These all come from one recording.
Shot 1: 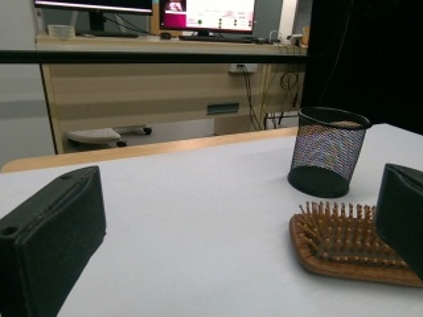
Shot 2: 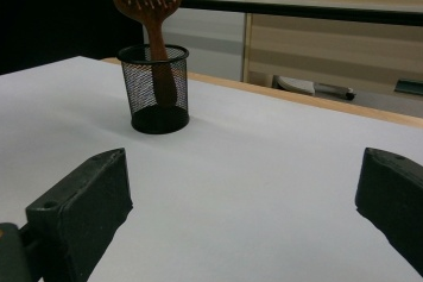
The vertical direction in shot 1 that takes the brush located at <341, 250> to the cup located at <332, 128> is up.
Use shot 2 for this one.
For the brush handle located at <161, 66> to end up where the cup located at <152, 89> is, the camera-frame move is 13 mm to the left, 25 mm down and 14 mm forward.
